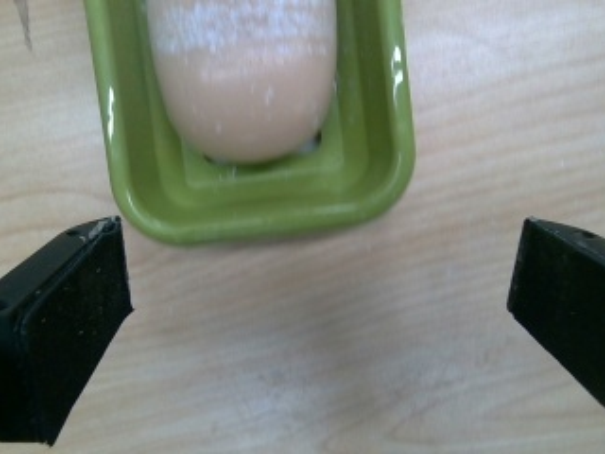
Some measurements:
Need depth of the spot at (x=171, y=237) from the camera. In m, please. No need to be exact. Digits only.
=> 0.13
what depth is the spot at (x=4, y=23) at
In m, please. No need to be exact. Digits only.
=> 0.15
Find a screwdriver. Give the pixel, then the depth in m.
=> can't see any screwdriver
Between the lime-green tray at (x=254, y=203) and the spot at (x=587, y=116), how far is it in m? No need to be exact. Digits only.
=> 0.13
